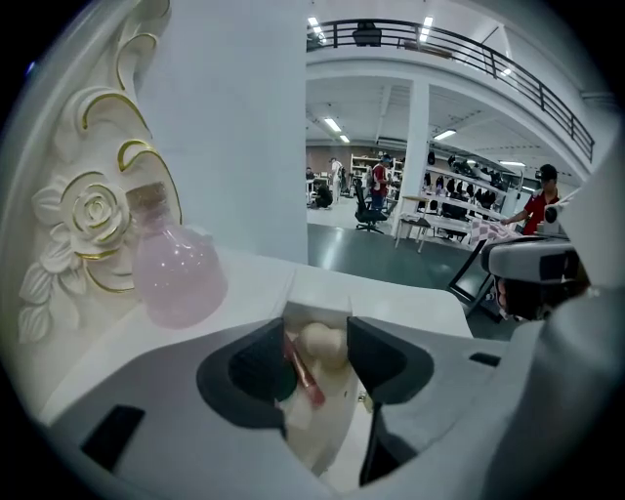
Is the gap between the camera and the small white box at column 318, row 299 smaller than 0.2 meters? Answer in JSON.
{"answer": true}
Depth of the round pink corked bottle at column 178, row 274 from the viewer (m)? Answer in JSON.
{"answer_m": 0.084}
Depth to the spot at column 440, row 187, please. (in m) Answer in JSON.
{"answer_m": 1.965}
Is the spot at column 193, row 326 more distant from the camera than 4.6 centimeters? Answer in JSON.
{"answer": true}
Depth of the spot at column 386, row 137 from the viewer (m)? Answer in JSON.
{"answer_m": 3.476}
